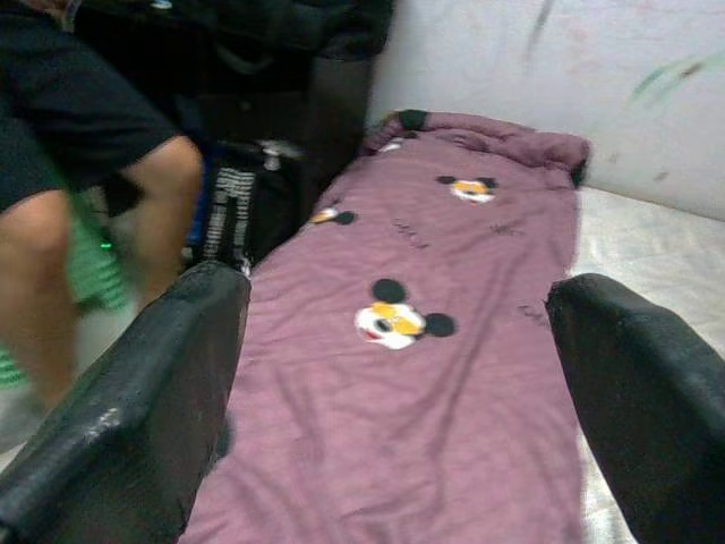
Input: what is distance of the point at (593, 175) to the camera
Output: Roughly 122.0cm from the viewpoint.
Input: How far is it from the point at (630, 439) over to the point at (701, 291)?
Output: The distance is about 97.8cm.
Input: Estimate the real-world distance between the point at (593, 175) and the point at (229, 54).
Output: It comes to 94.7cm.
